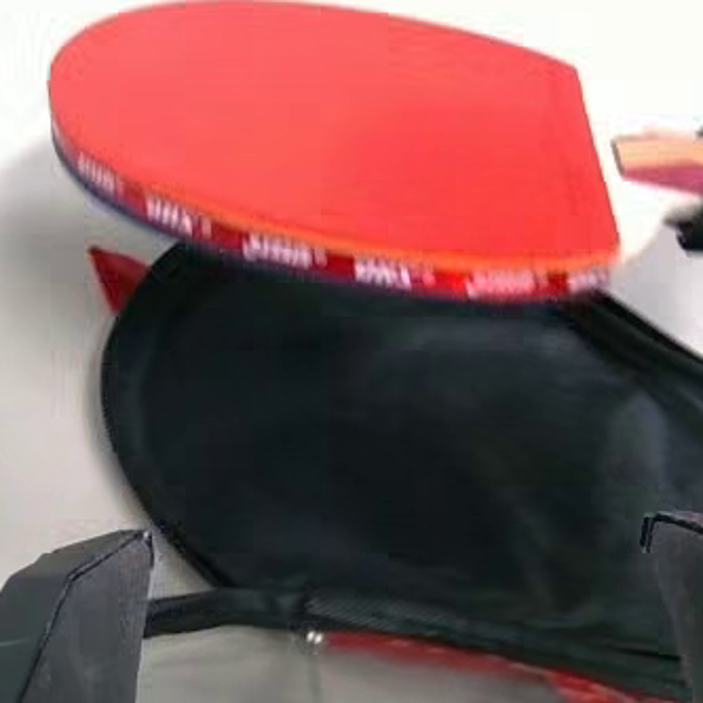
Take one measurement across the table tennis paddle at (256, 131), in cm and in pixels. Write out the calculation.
True size ~ 13.3 cm
Edges: (51, 101), (604, 184)
Apparent size = sqrt((604 - 51)**2 + (184 - 101)**2) = 559 px
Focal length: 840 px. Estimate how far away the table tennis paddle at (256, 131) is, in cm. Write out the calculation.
Distance from the camera = focal length * true size / apparent size = 840 * 13.3 / 559 = 20.0 cm
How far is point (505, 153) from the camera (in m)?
0.21
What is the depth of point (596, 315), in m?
0.29
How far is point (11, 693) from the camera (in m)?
0.07
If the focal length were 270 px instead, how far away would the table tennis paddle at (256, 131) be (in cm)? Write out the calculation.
Distance from the camera = focal length * true size / apparent size = 270 * 13.3 / 559 = 6.4 cm
